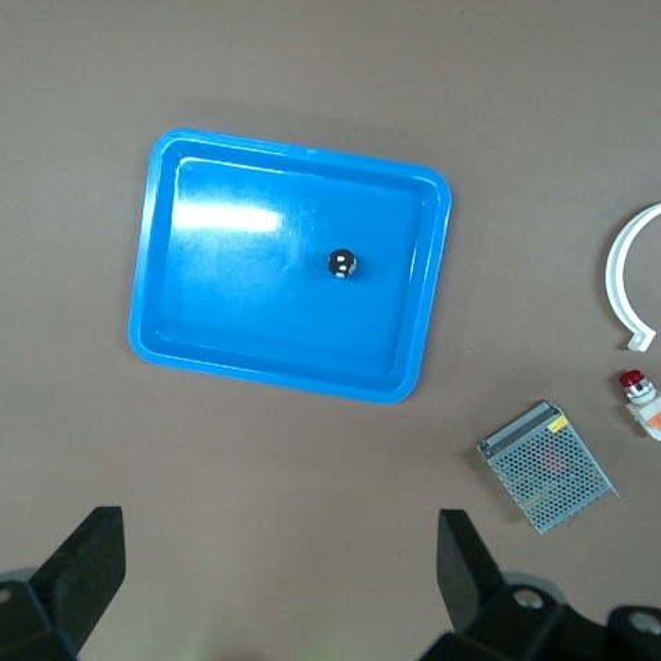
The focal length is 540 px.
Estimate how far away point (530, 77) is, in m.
0.589
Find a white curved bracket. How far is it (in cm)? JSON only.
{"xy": [632, 317], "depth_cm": 59.3}
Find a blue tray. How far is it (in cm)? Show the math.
Location: (237, 296)
Opposite edges: (140, 240), (432, 290)
Apparent span = √((432 − 140)² + (290 − 240)²) = 296 px
Real span ≈ 33.1 cm
Distance = focal length × real span ÷ apparent span = 540 × 33.1 ÷ 296 = 60.4 cm
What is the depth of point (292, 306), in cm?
62.6
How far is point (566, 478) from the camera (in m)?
0.603
